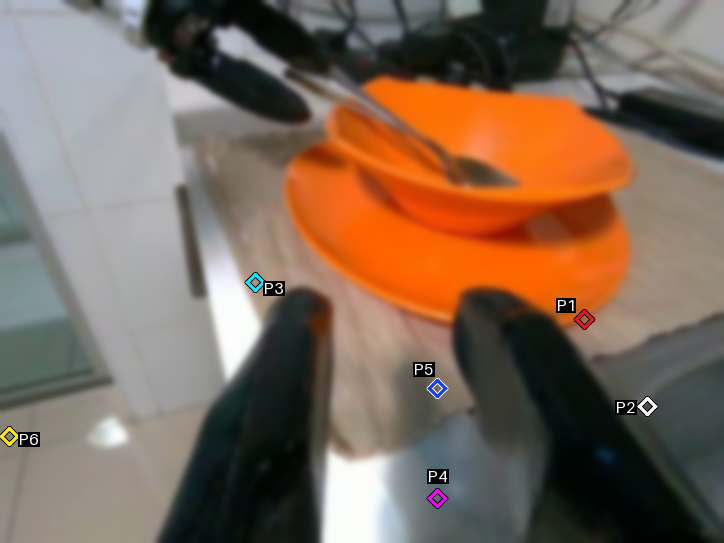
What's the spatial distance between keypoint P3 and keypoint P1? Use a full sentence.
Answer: The Euclidean distance from keypoint P3 to keypoint P1 measures 170 millimetres.
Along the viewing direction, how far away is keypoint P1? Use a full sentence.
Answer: Keypoint P1 has a depth from the camera of 221 millimetres.
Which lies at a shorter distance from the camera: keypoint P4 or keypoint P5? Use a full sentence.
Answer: Looking at keypoint P4 and keypoint P5, what sits nearer the lens is keypoint P4.
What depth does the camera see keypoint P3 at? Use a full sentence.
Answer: In camera coordinates, keypoint P3 has a depth of 247 millimetres.
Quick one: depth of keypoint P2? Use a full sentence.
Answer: The distance from the camera to keypoint P2 is 204 millimetres.
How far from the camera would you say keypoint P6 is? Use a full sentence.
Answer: Seen from the camera, keypoint P6 lies at a depth of 983 millimetres.
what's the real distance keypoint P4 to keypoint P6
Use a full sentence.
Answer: The segment joining keypoint P4 and keypoint P6 has a length of 1181 millimetres.
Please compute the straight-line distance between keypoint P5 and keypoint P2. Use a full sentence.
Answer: Going straight from keypoint P5 to keypoint P2 covers 104 millimetres.
